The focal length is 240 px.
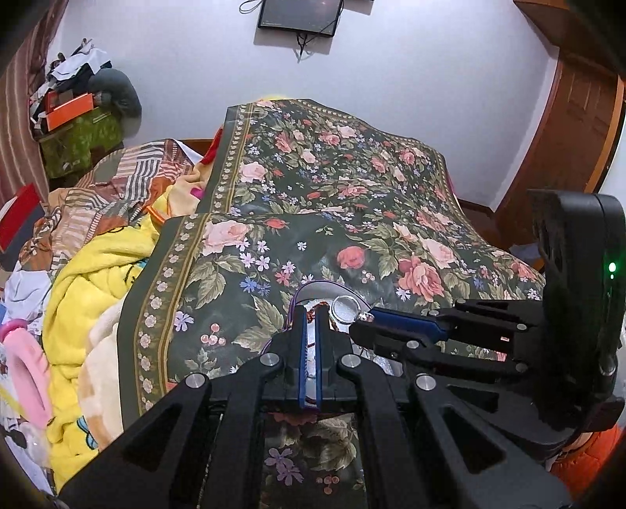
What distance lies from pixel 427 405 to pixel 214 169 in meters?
0.488

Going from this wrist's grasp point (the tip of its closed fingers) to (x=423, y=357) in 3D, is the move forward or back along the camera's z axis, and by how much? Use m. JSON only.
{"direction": "back", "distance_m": 0.029}

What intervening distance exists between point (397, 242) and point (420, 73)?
1.453m

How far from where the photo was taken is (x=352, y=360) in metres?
0.079

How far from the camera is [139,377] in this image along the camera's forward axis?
0.131 metres

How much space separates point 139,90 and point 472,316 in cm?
169.1

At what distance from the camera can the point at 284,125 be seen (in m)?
0.531

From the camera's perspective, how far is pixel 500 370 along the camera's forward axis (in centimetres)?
7.5

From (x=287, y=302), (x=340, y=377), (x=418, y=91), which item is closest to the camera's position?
(x=340, y=377)

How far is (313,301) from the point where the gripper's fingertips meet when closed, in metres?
0.044

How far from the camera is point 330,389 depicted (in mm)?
68

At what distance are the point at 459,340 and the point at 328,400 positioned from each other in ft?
0.358

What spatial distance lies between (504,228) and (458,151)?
86.1 centimetres

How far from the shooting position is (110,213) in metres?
0.451

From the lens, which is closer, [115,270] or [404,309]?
[404,309]

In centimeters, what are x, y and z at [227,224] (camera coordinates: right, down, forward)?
(-9.2, -3.0, 24.3)

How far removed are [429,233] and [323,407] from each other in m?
0.308

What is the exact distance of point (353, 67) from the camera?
104.6 cm

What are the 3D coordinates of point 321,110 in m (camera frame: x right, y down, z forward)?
(0.023, -0.440, 0.658)

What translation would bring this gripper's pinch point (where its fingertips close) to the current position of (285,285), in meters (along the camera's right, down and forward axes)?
(-0.026, -0.005, 0.082)

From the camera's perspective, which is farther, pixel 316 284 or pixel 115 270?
pixel 115 270

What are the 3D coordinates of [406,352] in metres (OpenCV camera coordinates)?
(0.048, 0.052, 0.111)

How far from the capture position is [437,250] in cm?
28.0

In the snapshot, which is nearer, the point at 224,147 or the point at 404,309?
the point at 404,309

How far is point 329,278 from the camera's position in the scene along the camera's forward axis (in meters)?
0.222

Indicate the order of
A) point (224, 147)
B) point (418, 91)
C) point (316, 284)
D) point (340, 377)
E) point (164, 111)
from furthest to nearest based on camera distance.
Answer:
point (418, 91) → point (164, 111) → point (224, 147) → point (316, 284) → point (340, 377)

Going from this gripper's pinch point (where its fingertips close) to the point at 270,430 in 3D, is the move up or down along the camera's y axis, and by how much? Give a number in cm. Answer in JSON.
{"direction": "down", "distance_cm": 8.4}
